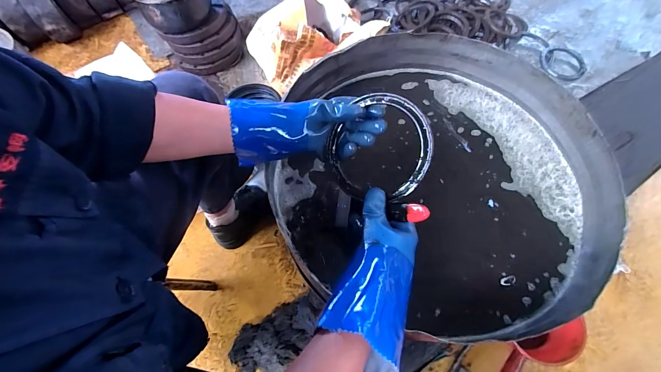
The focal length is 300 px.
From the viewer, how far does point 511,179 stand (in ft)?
1.815

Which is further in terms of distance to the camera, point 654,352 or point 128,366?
point 654,352

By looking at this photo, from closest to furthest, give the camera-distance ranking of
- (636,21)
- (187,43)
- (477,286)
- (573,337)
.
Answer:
(477,286), (573,337), (187,43), (636,21)

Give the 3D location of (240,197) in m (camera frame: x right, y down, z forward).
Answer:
(-0.222, 0.028, 0.752)

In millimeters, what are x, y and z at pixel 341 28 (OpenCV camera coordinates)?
(34, -488, 945)

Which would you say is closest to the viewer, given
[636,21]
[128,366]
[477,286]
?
[128,366]

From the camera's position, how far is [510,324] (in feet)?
1.482

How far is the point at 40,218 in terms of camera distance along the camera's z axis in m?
0.240

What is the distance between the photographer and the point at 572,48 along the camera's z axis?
3.302ft

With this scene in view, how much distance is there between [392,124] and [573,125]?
30.7 cm

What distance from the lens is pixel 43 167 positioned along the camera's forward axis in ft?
0.763

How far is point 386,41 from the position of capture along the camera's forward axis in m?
0.592

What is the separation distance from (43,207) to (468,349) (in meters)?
0.775

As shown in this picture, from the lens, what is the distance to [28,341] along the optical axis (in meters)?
0.191

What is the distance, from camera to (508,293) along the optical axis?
0.465 m

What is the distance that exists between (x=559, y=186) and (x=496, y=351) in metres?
0.387

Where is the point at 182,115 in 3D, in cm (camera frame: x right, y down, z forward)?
(-17.7, -8.5, 36.4)

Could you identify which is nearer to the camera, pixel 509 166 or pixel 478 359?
pixel 509 166

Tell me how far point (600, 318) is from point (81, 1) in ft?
5.867

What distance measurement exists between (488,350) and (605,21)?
1.163 metres

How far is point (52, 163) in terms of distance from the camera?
0.782ft

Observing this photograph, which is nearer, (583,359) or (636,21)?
(583,359)

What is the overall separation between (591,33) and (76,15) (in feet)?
5.842
